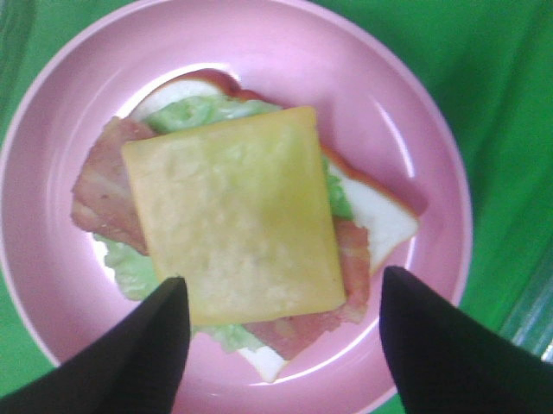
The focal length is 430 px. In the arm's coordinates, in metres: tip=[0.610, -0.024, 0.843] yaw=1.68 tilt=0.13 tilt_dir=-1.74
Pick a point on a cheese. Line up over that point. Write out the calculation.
Cheese: at (229, 193)
Spot straight below the gripper: (293, 216)
Offset right in the picture ≈ -0.029 m
Offset up in the picture ≈ 0.006 m
Picture right, in the arm's axes = (cos(yaw), sin(yaw)) = (cos(1.68), sin(1.68)) = (-0.109, 0.994)
Picture up, in the arm's axes = (-sin(yaw), cos(yaw)) = (-0.994, -0.109)
Move = offset right * picture right + offset up * picture up = -0.029 * (-0.109, 0.994) + 0.006 * (-0.994, -0.109) = (-0.003, -0.029) m
Target = tip + move = (0.610, -0.024) + (-0.003, -0.029) = (0.607, -0.053) m
Distance to move = sqrt((-0.003)^2 + (-0.029)^2) = 0.029 m
Lined up already (within 0.02 m)? 0.029 >= 0.02, so no
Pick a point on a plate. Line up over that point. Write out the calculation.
Plate: at (290, 51)
Spot straight below the gripper: (293, 216)
Offset right in the picture ≈ -0.005 m
Offset up in the picture ≈ 0.065 m
Picture right, in the arm's axes = (cos(yaw), sin(yaw)) = (cos(1.68), sin(1.68)) = (-0.109, 0.994)
Picture up, in the arm's axes = (-sin(yaw), cos(yaw)) = (-0.994, -0.109)
Move = offset right * picture right + offset up * picture up = -0.005 * (-0.109, 0.994) + 0.065 * (-0.994, -0.109) = (-0.064, -0.012) m
Target = tip + move = (0.610, -0.024) + (-0.064, -0.012) = (0.546, -0.036) m
Distance to move = sqrt((-0.064)^2 + (-0.012)^2) = 0.065 m
Lined up already (within 0.02 m)? 0.065 >= 0.02, so no
